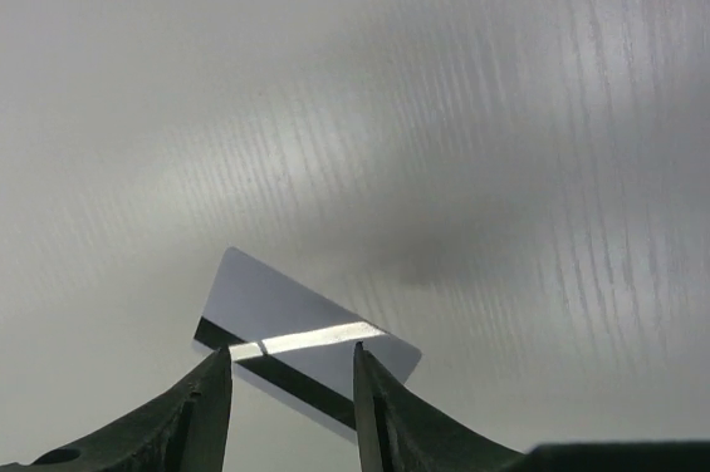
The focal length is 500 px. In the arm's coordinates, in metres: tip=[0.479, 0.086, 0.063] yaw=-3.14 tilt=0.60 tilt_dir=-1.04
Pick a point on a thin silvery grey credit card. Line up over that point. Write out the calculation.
Thin silvery grey credit card: pixel (284, 332)
Where the gripper would land: (335, 306)
Gap right in the image ≈ -0.021 m
Gap up in the image ≈ -0.014 m
Image right, in the arm's axes = (cos(yaw), sin(yaw)) = (cos(-3.14), sin(-3.14)) = (-1.000, -0.002)
Image up, in the arm's axes = (-sin(yaw), cos(yaw)) = (0.002, -1.000)
Move = gap right * image right + gap up * image up = -0.021 * (-1.000, -0.002) + (-0.014) * (0.002, -1.000) = (0.021, 0.014) m
Goal = tip + move = (0.479, 0.086) + (0.021, 0.014) = (0.500, 0.100) m
Distance to move = sqrt(0.021^2 + 0.014^2) = 0.025 m
Lined up before the move (within 0.02 m)? 0.025 >= 0.02, so no
